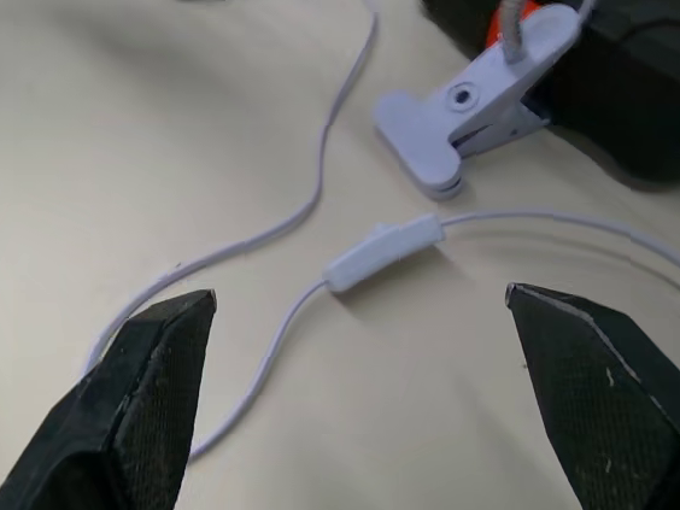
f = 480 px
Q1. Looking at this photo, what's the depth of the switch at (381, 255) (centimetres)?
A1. 20.8cm

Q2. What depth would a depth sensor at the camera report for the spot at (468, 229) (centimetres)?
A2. 24.3cm

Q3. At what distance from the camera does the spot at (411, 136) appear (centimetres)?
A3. 25.6cm

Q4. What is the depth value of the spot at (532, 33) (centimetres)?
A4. 23.3cm

